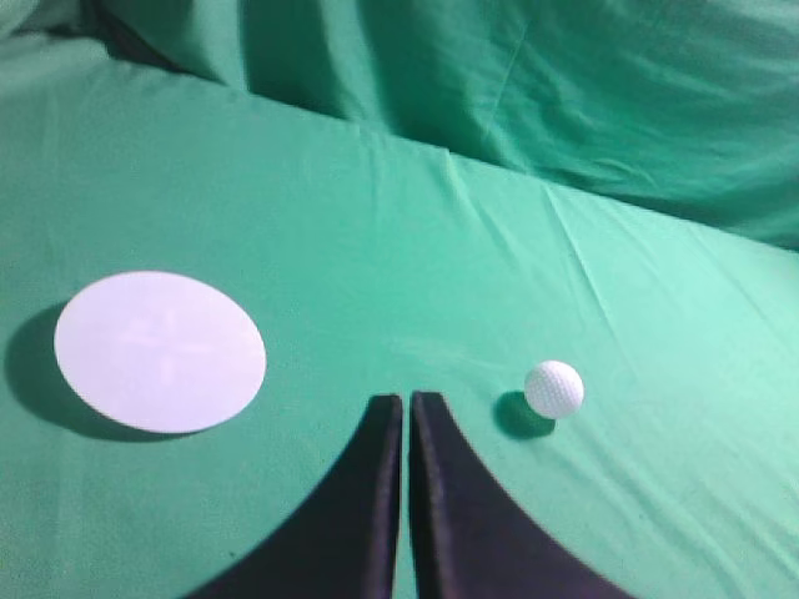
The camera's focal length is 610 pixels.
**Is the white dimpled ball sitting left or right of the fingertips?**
Right.

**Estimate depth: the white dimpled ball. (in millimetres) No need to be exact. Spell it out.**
Four hundred thirteen millimetres.

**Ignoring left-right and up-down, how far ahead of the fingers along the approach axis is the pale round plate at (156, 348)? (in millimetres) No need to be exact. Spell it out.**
Two hundred twenty millimetres.

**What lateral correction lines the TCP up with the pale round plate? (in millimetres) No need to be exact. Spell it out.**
Left one hundred forty-five millimetres.

